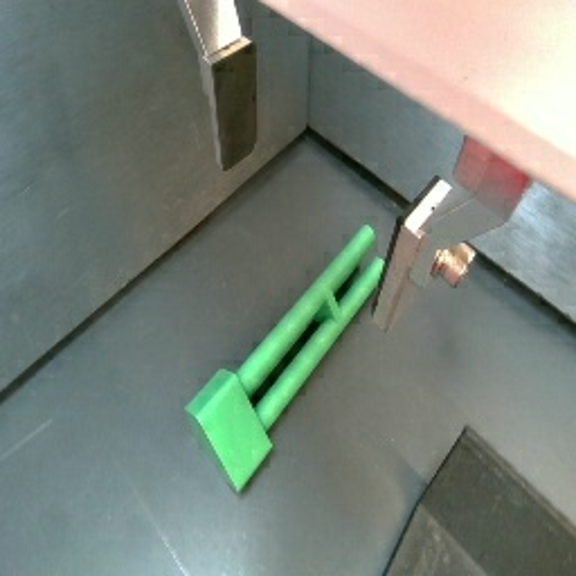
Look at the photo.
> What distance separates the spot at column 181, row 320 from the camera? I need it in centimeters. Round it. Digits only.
24
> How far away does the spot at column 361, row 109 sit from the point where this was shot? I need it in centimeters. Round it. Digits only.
31
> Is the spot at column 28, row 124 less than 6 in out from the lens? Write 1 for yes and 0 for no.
0
